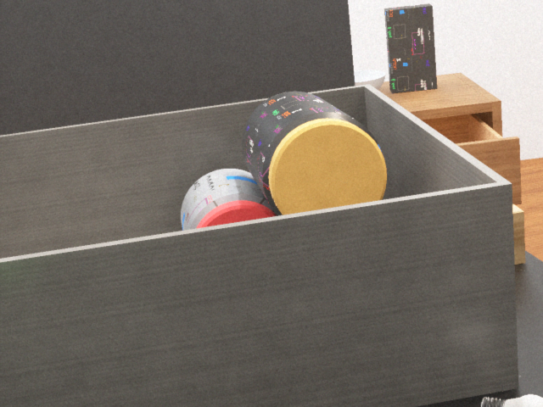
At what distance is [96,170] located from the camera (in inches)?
29.98

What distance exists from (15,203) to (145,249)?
0.32m

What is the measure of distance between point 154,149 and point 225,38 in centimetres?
30.1

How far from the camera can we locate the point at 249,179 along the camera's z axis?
72.1 cm

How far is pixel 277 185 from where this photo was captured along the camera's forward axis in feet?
1.93

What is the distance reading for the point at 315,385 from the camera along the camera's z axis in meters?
0.51

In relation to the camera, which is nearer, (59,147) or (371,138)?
(371,138)

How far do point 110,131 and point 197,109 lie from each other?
0.07 metres

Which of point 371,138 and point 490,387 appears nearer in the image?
point 490,387

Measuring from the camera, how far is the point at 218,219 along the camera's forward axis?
659mm

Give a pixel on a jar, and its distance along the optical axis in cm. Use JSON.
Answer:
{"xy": [311, 155], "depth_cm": 58.6}

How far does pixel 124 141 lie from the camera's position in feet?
2.49

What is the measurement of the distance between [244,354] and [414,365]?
9.4cm

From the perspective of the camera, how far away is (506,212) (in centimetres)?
50.1

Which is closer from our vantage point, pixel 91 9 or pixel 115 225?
pixel 115 225

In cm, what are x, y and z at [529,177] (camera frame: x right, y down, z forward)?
(97.1, -9.7, 359.6)

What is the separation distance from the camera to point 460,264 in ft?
1.66

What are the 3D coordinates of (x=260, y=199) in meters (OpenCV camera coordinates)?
(-0.008, -0.003, 0.679)
